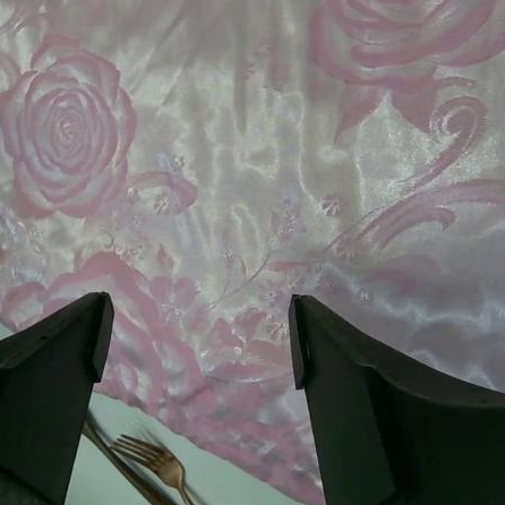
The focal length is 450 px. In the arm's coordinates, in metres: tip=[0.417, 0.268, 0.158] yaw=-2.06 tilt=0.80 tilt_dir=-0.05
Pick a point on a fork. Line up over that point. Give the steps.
Fork: pixel (156, 459)
Going straight down, the gripper lands at: (296, 246)
Error right in the picture ~ -0.107 m
Error up in the picture ~ -0.177 m
Picture right, in the arm's axes = (cos(yaw), sin(yaw)) = (cos(-2.06), sin(-2.06)) = (-0.470, -0.883)
Picture up, in the arm's axes = (-sin(yaw), cos(yaw)) = (0.883, -0.470)
Move = error right * picture right + error up * picture up = -0.107 * (-0.470, -0.883) + (-0.177) * (0.883, -0.470) = (-0.106, 0.178) m
Target = tip + move = (0.417, 0.268) + (-0.106, 0.178) = (0.311, 0.446) m
Length of the move = sqrt((-0.106)**2 + 0.178**2) = 0.207 m
Already lined up (within 0.02 m)? 0.207 >= 0.02, so no
